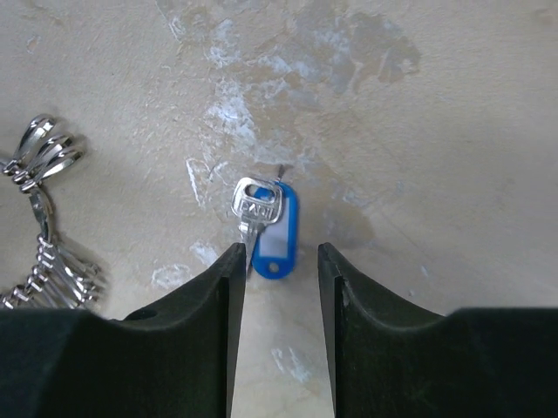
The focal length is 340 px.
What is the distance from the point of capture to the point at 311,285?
174mm

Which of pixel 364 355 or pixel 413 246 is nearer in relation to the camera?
pixel 364 355

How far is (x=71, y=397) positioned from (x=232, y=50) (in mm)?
159

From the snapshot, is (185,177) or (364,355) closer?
(364,355)

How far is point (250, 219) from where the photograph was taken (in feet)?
0.562

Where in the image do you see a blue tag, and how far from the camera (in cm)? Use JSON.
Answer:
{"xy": [272, 233], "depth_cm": 17.1}

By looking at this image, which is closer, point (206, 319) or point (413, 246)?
point (206, 319)

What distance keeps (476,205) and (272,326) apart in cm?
11.8

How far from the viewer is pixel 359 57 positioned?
0.518 feet

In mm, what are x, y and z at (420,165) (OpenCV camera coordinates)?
(65, -23, 163)

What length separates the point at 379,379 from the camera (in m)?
0.059

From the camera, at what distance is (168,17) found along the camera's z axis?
160mm

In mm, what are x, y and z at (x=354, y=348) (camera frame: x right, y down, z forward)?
(15, 29, 73)

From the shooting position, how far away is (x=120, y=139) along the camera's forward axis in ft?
0.557

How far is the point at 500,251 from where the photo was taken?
6.56 inches

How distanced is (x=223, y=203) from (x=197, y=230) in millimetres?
20

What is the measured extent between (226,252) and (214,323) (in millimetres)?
51

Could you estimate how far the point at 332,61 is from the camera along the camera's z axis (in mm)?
159
